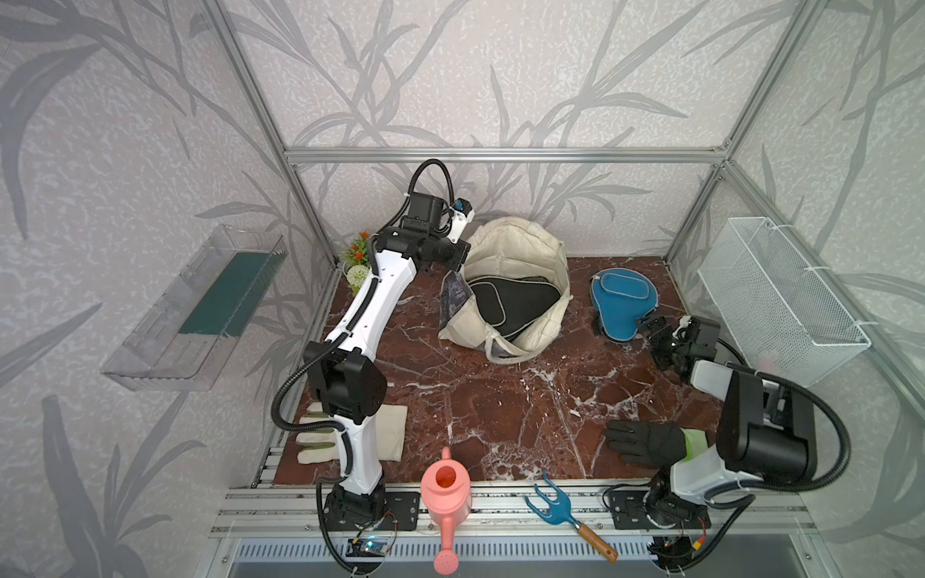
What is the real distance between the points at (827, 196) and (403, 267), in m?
0.843
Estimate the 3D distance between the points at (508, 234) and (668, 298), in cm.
58.0
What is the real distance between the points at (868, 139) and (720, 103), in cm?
33.1
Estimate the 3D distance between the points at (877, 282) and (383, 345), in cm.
107.1
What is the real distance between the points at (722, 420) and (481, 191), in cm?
83.0
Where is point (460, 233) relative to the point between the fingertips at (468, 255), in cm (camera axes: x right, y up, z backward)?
-1.2, 3.7, 9.9
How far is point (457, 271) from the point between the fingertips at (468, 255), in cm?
11.2
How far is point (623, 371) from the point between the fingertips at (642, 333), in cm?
11.7
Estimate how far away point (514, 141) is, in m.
0.959
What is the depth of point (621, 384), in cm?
94.0
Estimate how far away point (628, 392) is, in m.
0.926
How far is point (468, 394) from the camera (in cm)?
92.7
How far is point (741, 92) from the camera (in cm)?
85.9
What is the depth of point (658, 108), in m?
0.893
